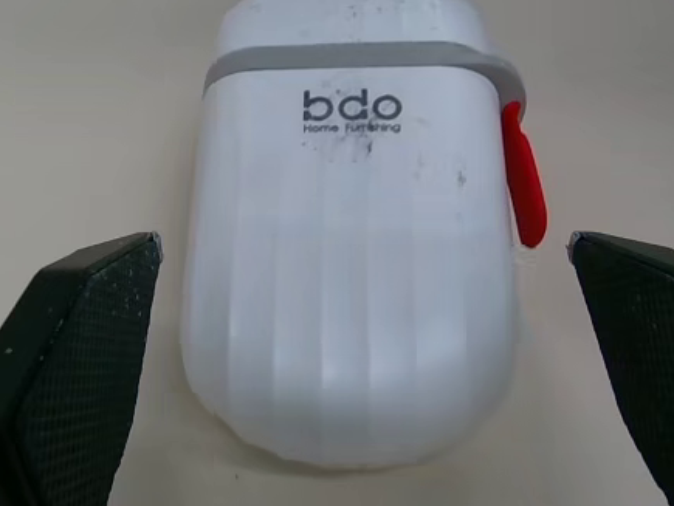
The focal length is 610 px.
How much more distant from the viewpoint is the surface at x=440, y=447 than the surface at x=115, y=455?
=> Just about 2.6 cm.
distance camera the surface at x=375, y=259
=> The depth is 10.7 cm.
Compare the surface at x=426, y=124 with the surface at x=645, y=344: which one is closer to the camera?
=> Closer: the surface at x=645, y=344
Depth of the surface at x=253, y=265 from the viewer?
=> 10.7 cm from the camera.
